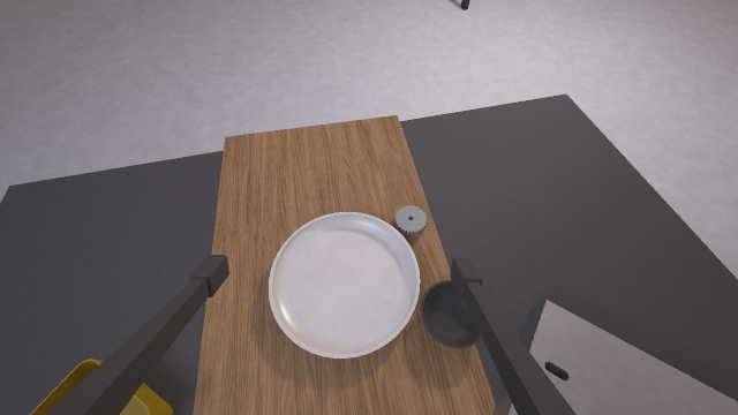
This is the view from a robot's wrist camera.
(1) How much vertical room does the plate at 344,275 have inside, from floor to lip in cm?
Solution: 1.4
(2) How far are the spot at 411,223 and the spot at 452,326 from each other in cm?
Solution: 14.4
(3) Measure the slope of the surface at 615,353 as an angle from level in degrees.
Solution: 0
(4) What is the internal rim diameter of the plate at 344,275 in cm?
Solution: 18.3
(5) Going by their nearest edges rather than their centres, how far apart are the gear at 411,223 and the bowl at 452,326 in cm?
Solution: 7.8
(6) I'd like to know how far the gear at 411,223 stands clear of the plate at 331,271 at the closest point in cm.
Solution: 0.8
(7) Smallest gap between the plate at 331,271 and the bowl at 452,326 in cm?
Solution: 0.6
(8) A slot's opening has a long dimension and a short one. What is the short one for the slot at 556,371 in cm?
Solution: 0.9
